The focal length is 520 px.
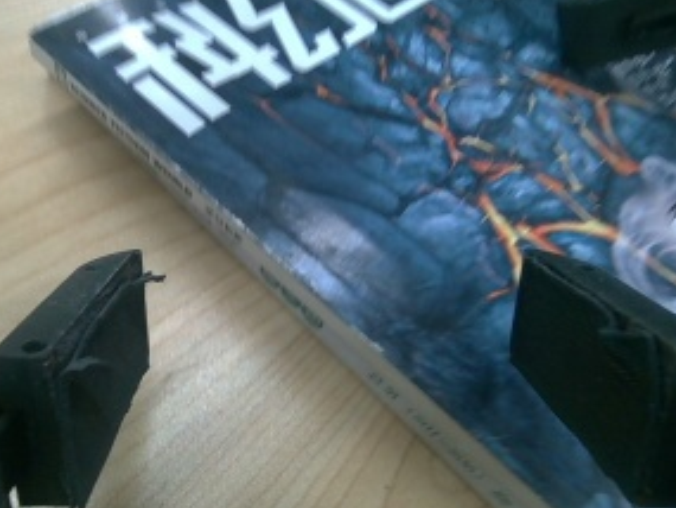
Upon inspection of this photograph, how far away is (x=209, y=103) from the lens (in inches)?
5.07

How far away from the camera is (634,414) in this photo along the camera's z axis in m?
0.072

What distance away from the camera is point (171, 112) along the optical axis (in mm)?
124

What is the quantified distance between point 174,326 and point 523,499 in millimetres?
83

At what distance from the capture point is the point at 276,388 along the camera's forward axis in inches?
4.78

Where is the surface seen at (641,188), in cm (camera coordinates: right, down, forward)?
(8.6, -1.9, 15.8)

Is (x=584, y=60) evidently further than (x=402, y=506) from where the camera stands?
Yes

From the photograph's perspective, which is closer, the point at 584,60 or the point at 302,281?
the point at 302,281

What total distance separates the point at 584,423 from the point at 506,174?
0.081m

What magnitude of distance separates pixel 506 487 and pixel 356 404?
36mm

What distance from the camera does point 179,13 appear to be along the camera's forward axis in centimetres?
14.4

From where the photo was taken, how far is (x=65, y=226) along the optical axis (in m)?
0.126

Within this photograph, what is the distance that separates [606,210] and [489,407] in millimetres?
73

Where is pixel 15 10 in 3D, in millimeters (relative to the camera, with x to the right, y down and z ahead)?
(-110, -83, 162)

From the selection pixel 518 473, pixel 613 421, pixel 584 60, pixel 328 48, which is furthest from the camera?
pixel 584 60

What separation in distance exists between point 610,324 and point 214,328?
84 millimetres

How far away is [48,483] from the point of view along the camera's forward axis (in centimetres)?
6.2

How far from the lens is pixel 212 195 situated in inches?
4.56

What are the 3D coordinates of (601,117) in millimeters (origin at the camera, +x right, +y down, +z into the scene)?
(82, -43, 173)

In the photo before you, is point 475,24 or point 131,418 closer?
point 131,418

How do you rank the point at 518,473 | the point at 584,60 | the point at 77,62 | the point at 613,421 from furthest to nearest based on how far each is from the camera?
the point at 584,60 > the point at 77,62 > the point at 518,473 > the point at 613,421

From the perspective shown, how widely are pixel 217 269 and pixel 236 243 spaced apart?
0.54 inches

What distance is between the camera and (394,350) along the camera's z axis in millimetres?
109
